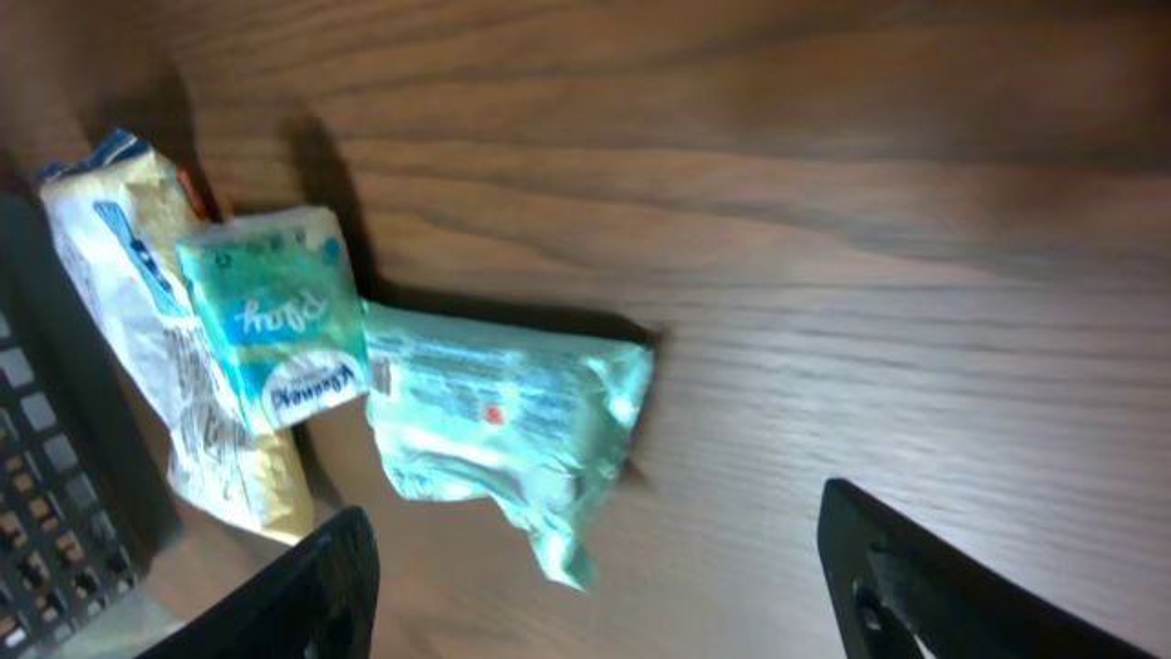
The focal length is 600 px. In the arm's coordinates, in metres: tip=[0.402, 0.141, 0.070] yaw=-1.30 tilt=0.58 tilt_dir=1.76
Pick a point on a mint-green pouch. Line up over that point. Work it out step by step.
Mint-green pouch: pixel (505, 403)
Where the gripper would land: (746, 365)
Error right in the picture ≈ -0.062 m
Error up in the picture ≈ -0.019 m
Picture right, in the arm's axes = (cos(yaw), sin(yaw)) = (cos(-1.30), sin(-1.30)) = (0.267, -0.964)
Picture up, in the arm's axes = (-sin(yaw), cos(yaw)) = (0.964, 0.267)
Move = error right * picture right + error up * picture up = -0.062 * (0.267, -0.964) + (-0.019) * (0.964, 0.267) = (-0.035, 0.055) m
Goal = tip + move = (0.402, 0.141) + (-0.035, 0.055) = (0.367, 0.196) m
Length of the move = sqrt((-0.035)^2 + 0.055^2) = 0.065 m
Already lined up (within 0.02 m)? 0.065 >= 0.02, so no
